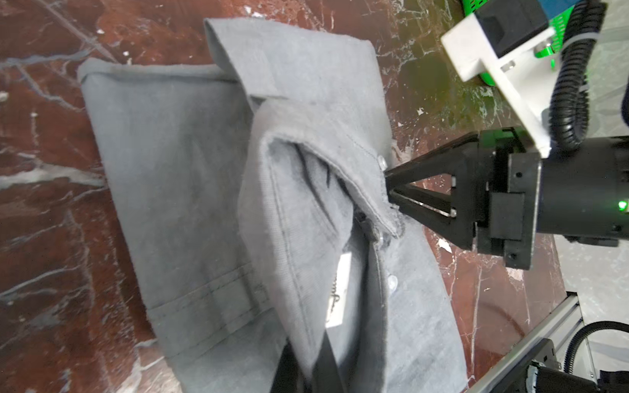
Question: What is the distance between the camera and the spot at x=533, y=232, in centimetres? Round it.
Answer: 14 cm.

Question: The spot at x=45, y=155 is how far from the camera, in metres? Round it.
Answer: 0.13 m.

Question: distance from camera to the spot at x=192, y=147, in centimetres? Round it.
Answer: 16 cm.

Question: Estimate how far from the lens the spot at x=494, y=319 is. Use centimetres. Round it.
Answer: 35 cm.

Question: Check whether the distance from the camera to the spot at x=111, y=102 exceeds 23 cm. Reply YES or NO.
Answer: NO.

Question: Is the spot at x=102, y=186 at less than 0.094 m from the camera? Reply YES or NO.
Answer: NO.

